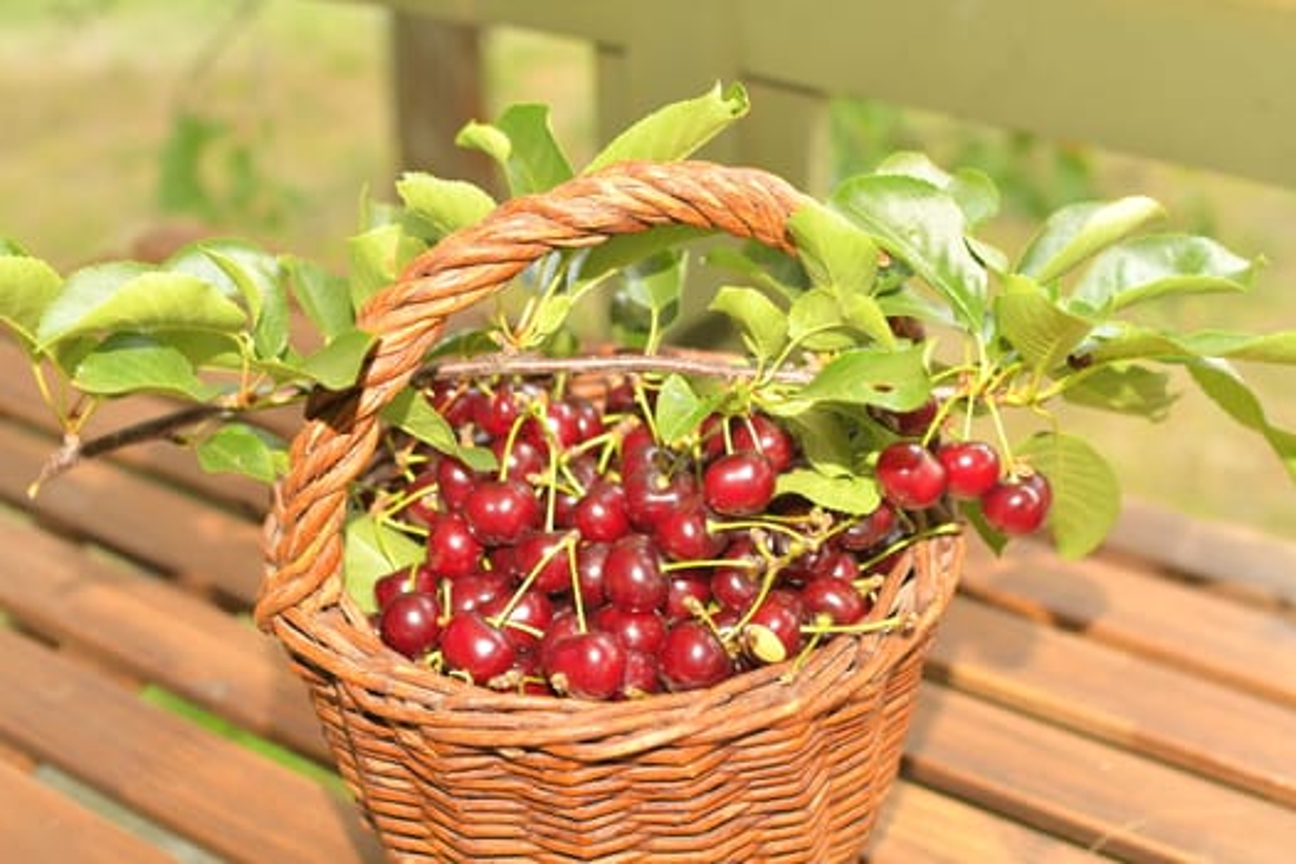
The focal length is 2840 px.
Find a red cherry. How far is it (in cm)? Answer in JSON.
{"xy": [586, 665], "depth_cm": 81.7}
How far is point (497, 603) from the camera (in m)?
0.86
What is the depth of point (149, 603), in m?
1.13
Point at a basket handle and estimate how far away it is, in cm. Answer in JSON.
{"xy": [450, 294], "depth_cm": 80.8}
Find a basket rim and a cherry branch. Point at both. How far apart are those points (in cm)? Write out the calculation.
Basket rim: at (628, 717), depth ≈ 79.3 cm
Cherry branch: at (435, 369), depth ≈ 89.9 cm
Gap across the image ≈ 11.7 cm
Depth gap = 89.9 - 79.3 = 10.6 cm
Total distance = sqrt(gap across the image^2 + depth gap^2) = sqrt(11.7^2 + 10.6^2) = 15.8 cm
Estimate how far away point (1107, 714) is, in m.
1.03
